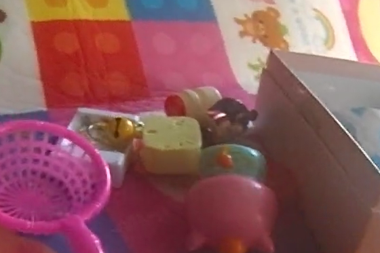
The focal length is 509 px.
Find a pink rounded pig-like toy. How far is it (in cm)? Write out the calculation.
Location: (231, 217)
Edge pixels: (183, 213), (275, 220)
Size in pixels = √((275 − 183)² + (220 − 213)²) = 92 px
Real size ≈ 5.0 cm
Distance = focal length × real size / size in pixels = 509 × 5.0 / 92 = 27.7 cm
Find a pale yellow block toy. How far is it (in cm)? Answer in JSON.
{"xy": [172, 143], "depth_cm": 32.1}
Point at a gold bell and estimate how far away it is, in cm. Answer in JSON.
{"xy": [105, 129], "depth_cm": 35.3}
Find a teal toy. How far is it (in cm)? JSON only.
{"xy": [235, 161], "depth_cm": 28.4}
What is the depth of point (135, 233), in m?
0.287
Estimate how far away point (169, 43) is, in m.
0.481
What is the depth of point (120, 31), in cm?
46.3
